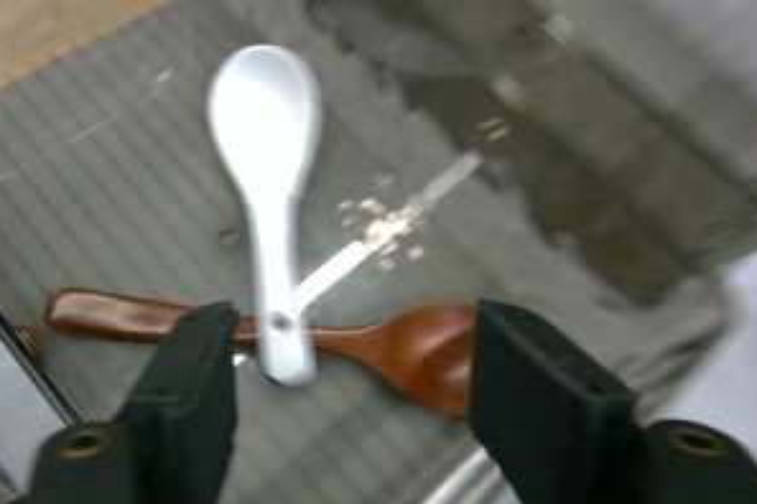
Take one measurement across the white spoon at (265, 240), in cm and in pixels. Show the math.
Physical size ≈ 12.9 cm
Edges: (265, 47), (265, 372)
Apparent size = 372 − 47 = 325 px
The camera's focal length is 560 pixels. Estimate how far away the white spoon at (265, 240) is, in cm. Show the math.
Distance = focal length × physical size ÷ apparent size = 560 × 12.9 ÷ 325 = 22.2 cm
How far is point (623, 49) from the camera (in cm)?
28.4
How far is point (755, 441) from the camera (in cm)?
22.1
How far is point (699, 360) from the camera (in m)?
0.23
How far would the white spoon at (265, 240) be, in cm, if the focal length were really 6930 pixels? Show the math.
Distance = focal length × physical size ÷ apparent size = 6930 × 12.9 ÷ 325 = 275.1 cm
